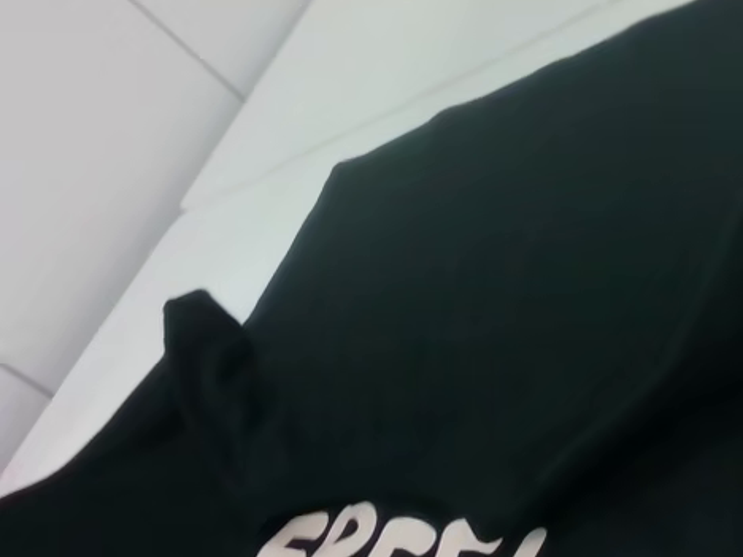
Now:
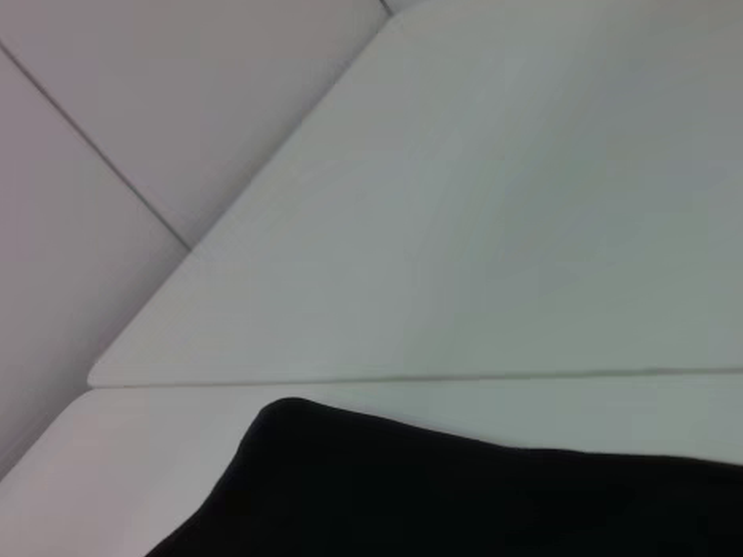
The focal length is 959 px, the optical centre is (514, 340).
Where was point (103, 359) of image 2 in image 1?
[190, 189]
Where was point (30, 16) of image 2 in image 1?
out of view
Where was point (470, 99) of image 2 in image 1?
out of view
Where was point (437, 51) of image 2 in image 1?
out of view
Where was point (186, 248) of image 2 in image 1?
[242, 99]
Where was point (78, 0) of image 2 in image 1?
out of view
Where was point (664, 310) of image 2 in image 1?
out of view
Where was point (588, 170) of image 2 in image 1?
out of view
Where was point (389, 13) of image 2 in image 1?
out of view
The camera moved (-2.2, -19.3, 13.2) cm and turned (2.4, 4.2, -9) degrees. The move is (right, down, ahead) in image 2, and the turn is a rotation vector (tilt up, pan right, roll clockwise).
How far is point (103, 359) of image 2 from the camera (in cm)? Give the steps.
Same point in image 1: (190, 189)
Lens distortion: small
Without the rotation = (190, 189) rotated by (-2.4, -4.2, 9) degrees = (138, 171)
Disparity in y = 171 − 359 = -188 px
Pixels from centre = 171 − 340 = -169 px
Depth = (focal length × move down − pixels from centre × move ahead) ÷ disparity = (959 × (-19.3) − (-169) × 13.2) ÷ (-188) = (-18508.7 − (-2230.8)) ÷ (-188) = -16277.9 ÷ (-188) = 86.6 cm
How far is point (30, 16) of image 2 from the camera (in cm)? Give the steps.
Same point in image 1: out of view, so can't triangulate
Depth ≈ 85.5 cm
